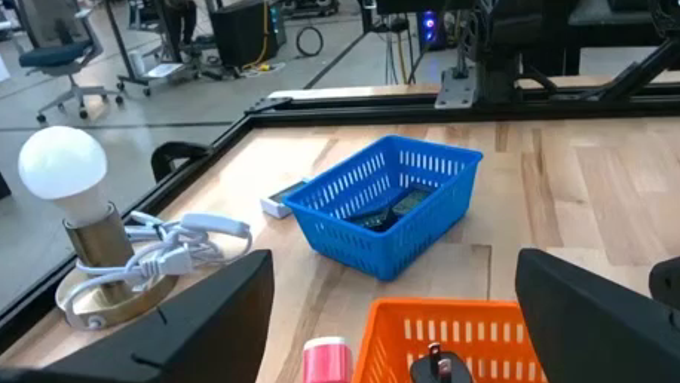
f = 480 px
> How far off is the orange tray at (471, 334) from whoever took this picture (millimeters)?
269mm
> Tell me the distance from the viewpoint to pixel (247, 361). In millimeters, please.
89mm
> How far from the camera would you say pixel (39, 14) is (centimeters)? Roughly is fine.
383cm
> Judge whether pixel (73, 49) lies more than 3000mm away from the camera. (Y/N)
Y
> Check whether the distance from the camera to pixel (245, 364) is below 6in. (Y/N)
Y
